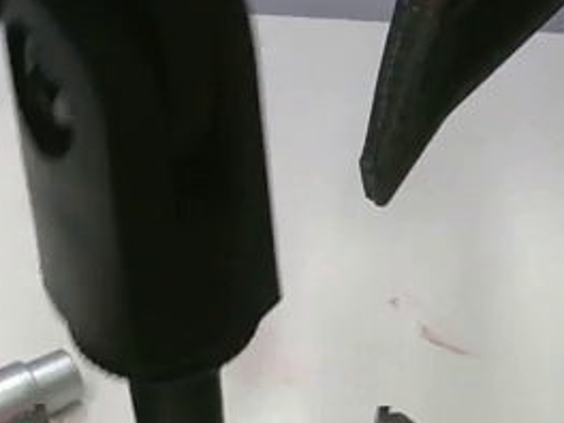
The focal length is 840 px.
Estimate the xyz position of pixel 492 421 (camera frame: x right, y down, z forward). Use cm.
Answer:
(9.5, 9.5, 37.1)

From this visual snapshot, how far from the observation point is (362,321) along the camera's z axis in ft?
1.39

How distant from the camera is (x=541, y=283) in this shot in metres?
0.45

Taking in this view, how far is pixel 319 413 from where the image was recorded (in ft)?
1.23

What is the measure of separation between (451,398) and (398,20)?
0.822 feet

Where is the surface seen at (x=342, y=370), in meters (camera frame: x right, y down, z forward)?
(0.029, 0.076, 0.396)

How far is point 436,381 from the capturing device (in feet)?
1.28

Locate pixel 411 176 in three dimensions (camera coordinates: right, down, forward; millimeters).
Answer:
(79, -20, 524)

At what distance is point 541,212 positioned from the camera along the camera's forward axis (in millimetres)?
493

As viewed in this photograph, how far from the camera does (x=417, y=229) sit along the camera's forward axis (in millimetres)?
482

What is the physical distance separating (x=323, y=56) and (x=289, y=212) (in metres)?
0.19

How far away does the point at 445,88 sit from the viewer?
18.2 centimetres

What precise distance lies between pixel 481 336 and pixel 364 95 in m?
0.24

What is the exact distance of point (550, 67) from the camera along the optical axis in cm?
62.9

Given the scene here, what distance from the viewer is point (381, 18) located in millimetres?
729

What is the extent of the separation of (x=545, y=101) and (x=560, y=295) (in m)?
0.20

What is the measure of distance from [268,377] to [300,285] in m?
0.07
